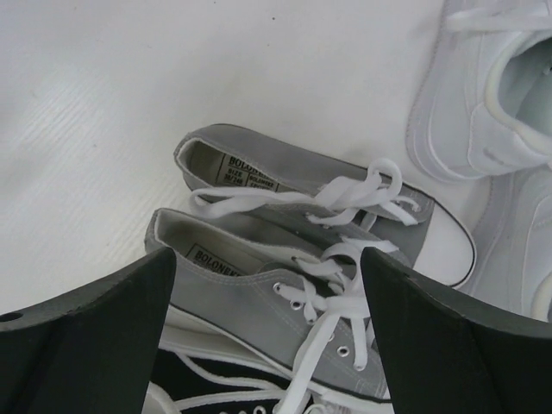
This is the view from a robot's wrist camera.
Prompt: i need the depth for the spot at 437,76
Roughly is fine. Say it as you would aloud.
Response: twenty-eight centimetres

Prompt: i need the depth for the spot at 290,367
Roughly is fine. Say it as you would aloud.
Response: twenty-four centimetres

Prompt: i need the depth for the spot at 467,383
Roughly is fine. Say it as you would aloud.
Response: seven centimetres

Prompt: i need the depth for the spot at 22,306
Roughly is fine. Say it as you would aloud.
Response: twenty-seven centimetres

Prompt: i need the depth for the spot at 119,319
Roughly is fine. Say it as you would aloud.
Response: nine centimetres

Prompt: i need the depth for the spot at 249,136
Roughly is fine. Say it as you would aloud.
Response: twenty-five centimetres

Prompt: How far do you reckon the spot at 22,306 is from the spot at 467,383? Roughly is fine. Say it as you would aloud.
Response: thirty-two centimetres

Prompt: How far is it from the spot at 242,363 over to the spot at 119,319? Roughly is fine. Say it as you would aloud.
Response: eighteen centimetres

